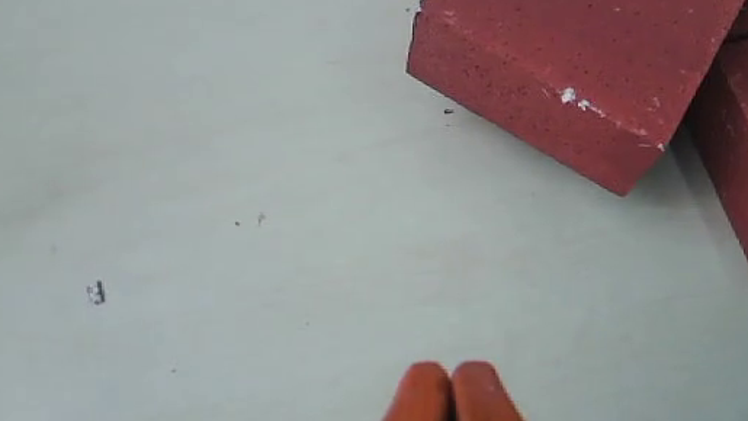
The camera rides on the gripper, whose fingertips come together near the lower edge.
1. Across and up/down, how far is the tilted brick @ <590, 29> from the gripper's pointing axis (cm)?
6.4 cm to the right, 4.3 cm up
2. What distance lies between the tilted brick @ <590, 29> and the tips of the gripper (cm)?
23.7 cm
